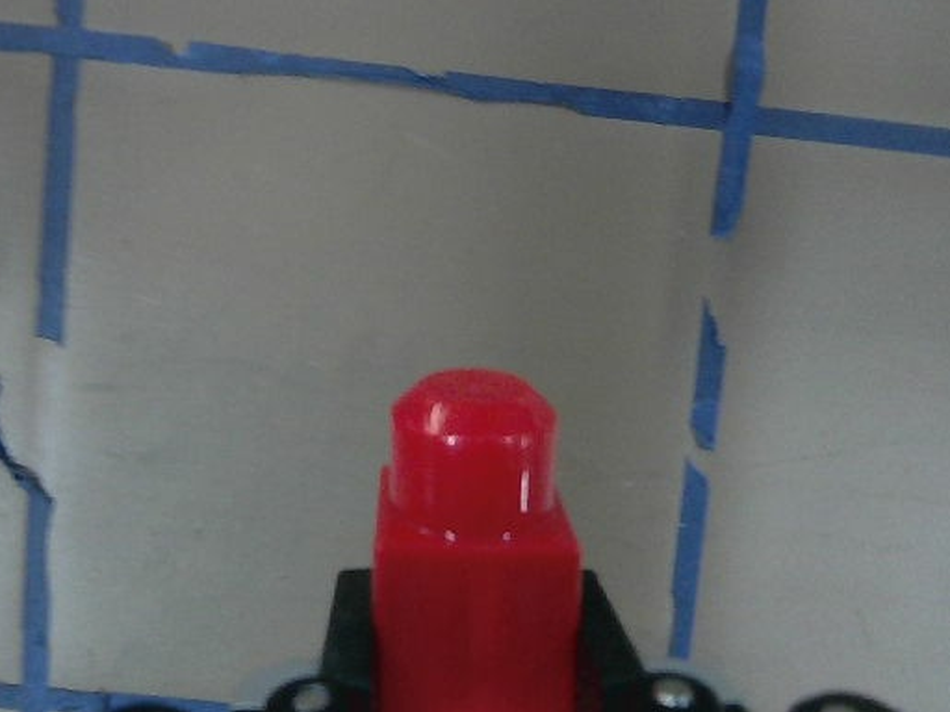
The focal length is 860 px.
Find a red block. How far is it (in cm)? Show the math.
Pixel: (475, 547)
Edges: (375, 563), (577, 563)
Apparent size = 577 - 375 = 202 px
Physical size ≈ 3.1 cm
Distance from the camera = focal length · physical size / apparent size = 860 · 3.1 / 202 = 13.2 cm
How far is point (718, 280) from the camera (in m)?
0.309
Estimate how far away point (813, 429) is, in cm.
31.5
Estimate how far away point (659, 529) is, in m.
0.318
